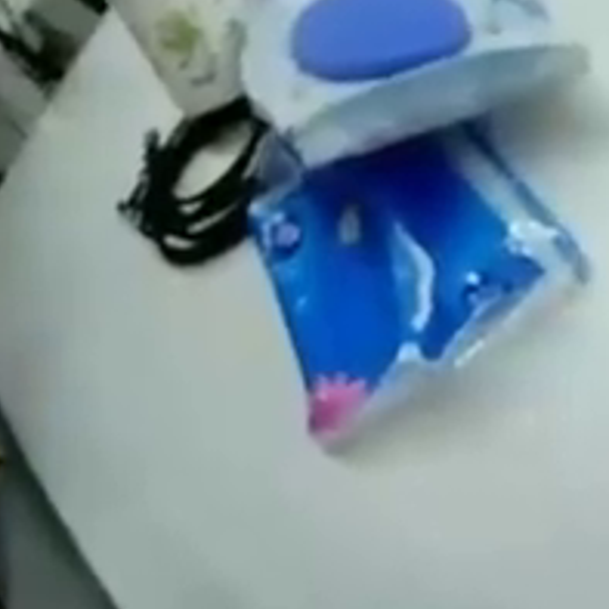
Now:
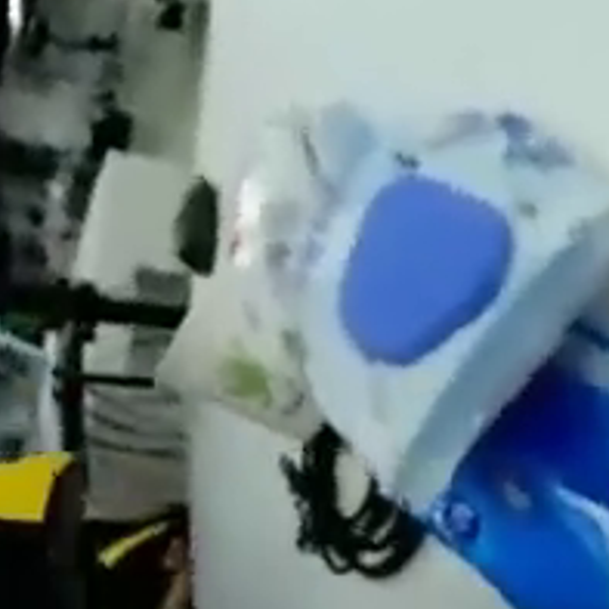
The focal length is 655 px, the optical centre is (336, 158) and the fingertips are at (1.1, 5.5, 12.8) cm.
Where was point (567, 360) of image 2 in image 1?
[448, 144]
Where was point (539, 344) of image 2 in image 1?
[444, 107]
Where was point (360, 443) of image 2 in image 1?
[268, 110]
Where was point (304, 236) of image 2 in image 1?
out of view
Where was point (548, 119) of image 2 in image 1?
out of view
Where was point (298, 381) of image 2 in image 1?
[220, 60]
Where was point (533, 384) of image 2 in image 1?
[413, 143]
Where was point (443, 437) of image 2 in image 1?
[325, 136]
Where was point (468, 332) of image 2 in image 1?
[391, 78]
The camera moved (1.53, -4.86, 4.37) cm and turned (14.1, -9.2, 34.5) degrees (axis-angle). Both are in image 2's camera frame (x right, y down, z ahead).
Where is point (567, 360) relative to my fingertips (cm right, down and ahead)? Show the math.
Same point in image 1: (448, 144)
Lens distortion: too large to triangulate
Depth by eye ≈ 19.6 cm
Right of the camera ≈ 7.5 cm
Down from the camera ≈ 6.5 cm
From the fingertips = (right, down, depth) - fingertips = (7.5, 6.5, 19.6) - (1.1, 5.5, 12.8) = (6.4, 1.0, 6.8) cm
Between the fingers? no
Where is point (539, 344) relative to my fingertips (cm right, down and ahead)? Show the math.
Same point in image 1: (444, 107)
Lens distortion: too large to triangulate
Depth by eye ≈ 16.4 cm
Right of the camera ≈ 5.4 cm
Down from the camera ≈ 5.0 cm
From the fingertips = (right, down, depth) - fingertips = (5.4, 5.0, 16.4) - (1.1, 5.5, 12.8) = (4.3, -0.5, 3.6) cm
Between the fingers? no
